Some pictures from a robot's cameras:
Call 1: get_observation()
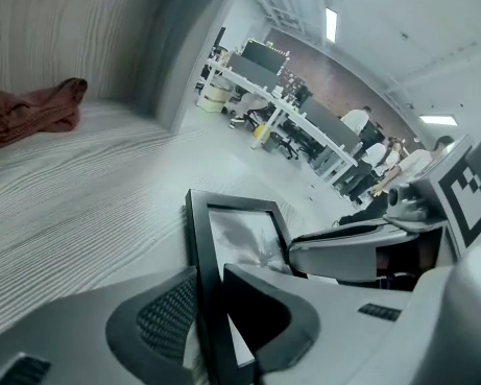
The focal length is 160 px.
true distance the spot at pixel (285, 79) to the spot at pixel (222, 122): 1198 mm
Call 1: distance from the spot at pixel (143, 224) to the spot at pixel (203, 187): 82 mm
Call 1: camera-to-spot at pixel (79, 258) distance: 65 mm
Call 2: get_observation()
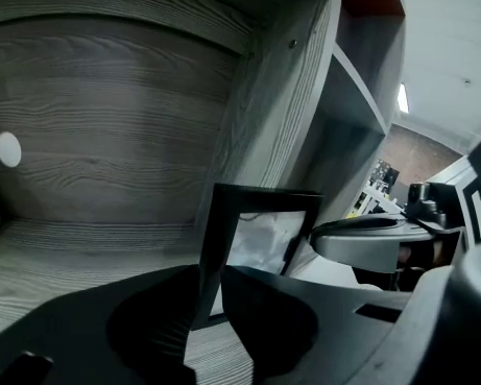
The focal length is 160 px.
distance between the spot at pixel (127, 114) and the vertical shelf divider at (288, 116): 178 mm
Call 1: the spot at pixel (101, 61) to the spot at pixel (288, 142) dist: 3253 mm
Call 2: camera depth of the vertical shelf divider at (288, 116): 117 mm
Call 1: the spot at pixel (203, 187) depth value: 176 mm
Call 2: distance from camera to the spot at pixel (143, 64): 125 mm
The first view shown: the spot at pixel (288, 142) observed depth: 3061 mm
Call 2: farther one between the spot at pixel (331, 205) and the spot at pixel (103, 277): the spot at pixel (331, 205)
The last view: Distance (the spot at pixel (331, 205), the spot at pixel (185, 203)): 302 mm
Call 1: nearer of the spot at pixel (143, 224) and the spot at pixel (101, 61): the spot at pixel (143, 224)
